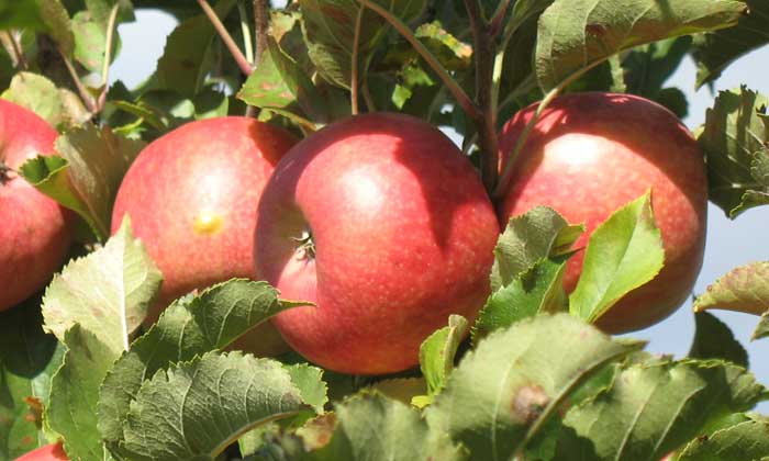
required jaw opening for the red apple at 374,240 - 8 centimetres.
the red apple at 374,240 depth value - 50 centimetres.
